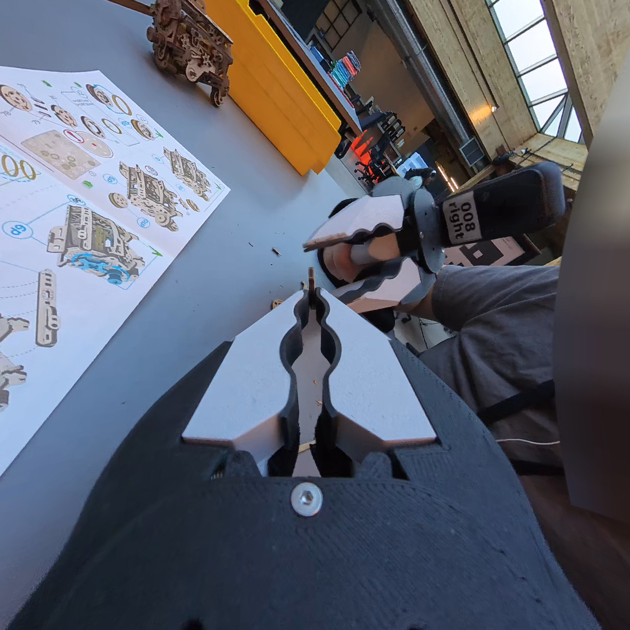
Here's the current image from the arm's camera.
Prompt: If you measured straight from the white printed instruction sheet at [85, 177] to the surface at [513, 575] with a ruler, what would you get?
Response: 25.9 cm

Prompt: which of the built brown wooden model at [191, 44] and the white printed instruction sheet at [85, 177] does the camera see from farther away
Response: The built brown wooden model

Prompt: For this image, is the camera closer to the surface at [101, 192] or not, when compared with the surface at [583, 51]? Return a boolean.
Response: True

